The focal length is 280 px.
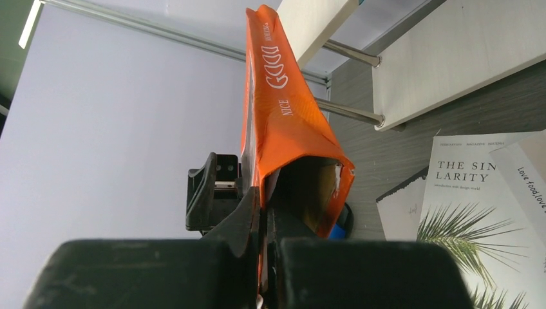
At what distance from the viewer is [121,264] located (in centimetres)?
3.1

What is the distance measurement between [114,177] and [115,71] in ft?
1.063

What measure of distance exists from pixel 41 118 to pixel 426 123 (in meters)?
0.977

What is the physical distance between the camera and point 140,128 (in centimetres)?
84.4

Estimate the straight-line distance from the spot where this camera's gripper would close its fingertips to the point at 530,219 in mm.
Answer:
372

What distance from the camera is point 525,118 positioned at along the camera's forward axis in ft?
1.402

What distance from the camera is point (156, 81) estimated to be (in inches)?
34.72

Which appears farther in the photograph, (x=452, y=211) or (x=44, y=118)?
(x=44, y=118)

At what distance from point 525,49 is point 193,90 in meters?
0.814

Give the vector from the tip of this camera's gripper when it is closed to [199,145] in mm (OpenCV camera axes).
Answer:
(-223, -59, 753)

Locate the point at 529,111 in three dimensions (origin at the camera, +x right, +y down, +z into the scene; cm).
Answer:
(40.1, -7.2, 42.5)

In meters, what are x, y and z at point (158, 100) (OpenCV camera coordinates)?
(-0.352, -0.182, 0.876)

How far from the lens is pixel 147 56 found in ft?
2.894

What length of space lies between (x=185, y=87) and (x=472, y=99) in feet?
2.548

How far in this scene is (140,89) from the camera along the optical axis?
0.861 metres

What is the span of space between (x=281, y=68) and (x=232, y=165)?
0.826 ft

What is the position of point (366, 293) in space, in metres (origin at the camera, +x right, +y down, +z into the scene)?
(0.010, 0.015, 0.030)

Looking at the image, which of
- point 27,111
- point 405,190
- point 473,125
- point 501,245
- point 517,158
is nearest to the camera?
point 517,158

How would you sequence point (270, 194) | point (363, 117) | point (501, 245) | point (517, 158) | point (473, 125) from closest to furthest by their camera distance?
point (270, 194)
point (517, 158)
point (501, 245)
point (473, 125)
point (363, 117)

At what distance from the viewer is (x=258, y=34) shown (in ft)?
0.686

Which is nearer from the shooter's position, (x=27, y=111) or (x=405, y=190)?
(x=405, y=190)

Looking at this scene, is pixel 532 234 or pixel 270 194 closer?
pixel 270 194

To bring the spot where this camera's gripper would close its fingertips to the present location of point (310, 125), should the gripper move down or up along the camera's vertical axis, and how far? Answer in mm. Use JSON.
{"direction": "up", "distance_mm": 33}

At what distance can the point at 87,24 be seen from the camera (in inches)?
32.62

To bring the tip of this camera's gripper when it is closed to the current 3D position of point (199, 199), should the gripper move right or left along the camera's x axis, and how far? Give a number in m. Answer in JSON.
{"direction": "left", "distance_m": 0.066}

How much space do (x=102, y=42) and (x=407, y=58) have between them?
33.57 inches

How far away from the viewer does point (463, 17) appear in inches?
19.21
